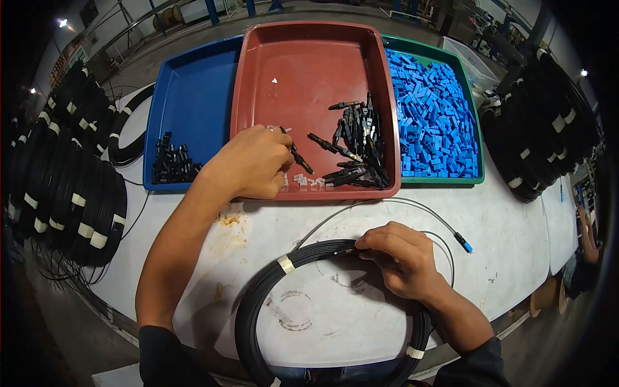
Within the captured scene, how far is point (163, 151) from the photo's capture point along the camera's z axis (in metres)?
0.334

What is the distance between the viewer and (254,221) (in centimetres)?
31.4

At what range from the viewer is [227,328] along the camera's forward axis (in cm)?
24.5

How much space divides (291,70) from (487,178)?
1.645 ft

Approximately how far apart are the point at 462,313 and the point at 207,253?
1.344ft

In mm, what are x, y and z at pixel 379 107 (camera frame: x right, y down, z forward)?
(130, -160, 318)

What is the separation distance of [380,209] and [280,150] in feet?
0.624

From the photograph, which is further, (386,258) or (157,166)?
(157,166)

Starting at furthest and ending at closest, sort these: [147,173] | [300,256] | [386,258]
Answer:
[147,173], [300,256], [386,258]

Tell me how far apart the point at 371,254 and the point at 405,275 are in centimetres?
5.2

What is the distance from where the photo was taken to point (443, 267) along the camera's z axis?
270mm

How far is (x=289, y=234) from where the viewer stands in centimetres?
30.6

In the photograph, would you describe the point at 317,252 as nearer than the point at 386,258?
No

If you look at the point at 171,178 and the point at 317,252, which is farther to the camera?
the point at 171,178

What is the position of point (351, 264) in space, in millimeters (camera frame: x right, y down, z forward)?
(66, 105, 285)

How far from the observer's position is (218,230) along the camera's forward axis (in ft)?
1.011

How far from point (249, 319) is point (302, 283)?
9.8 cm

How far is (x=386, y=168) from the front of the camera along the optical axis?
0.308m

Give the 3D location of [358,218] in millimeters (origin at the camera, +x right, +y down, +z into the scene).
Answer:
(82, 37, 315)

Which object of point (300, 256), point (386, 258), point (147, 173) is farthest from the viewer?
point (147, 173)

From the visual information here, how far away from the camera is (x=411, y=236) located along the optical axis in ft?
0.641

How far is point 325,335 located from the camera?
9.55 inches

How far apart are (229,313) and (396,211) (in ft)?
1.066
